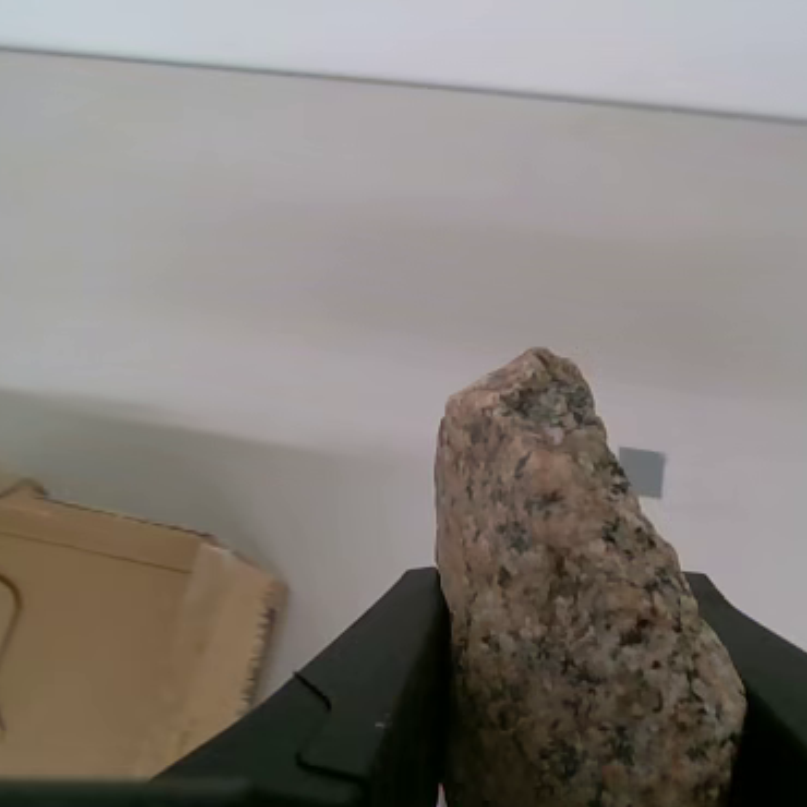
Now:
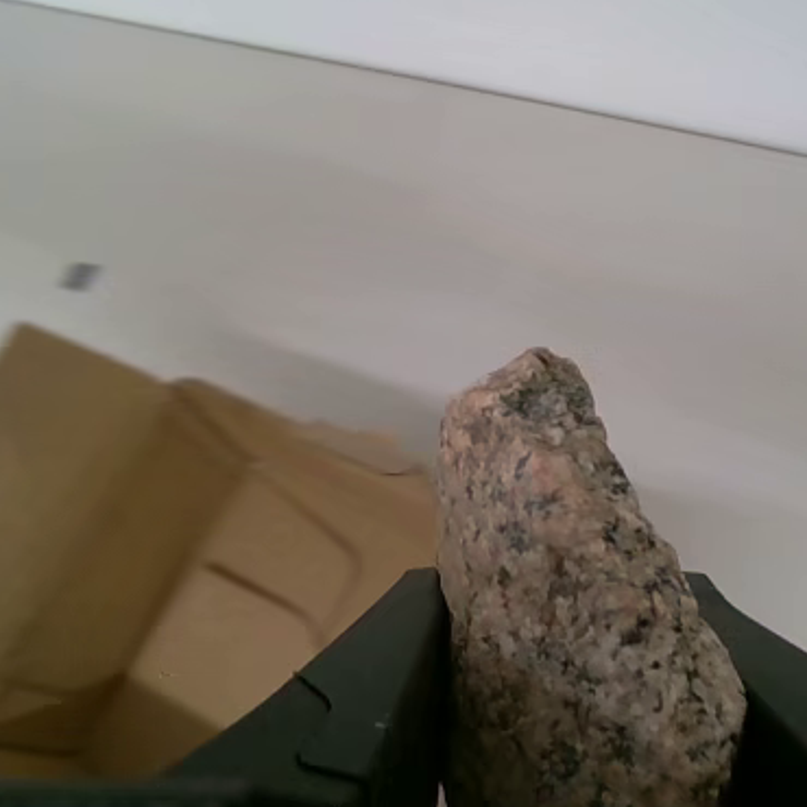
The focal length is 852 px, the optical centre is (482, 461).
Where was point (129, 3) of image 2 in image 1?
out of view
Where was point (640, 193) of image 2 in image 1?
[270, 151]
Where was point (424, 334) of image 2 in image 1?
[60, 335]
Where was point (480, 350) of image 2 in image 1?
[124, 342]
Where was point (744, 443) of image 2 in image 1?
[405, 392]
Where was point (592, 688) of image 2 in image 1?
moved
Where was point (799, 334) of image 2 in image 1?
[444, 274]
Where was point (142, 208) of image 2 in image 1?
out of view
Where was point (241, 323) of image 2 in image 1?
out of view
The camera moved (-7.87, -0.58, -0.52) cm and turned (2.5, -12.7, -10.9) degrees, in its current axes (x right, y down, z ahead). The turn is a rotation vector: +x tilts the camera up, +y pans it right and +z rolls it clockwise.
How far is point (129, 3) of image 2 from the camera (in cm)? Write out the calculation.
In image 1: out of view, so can't triangulate
Depth by eye ≈ 70.9 cm
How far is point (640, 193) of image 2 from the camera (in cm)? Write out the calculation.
In image 1: (270, 151)
Lens distortion: small
Corrected for the turn = (270, 151) rotated by (-2.5, 12.7, 10.9) degrees = (520, 183)
Disparity in x = 520 − 640 = -120 px
Pixels from centre = 520 − 482 = 38 px
Depth = (focal length × move right − pixels from centre × move ahead) ÷ disparity = (852 × (-7.87) − 38 × (-0.52)) ÷ (-120) = (-6705.24 − (-19.76)) ÷ (-120) = -6685.48 ÷ (-120) = 55.7 cm
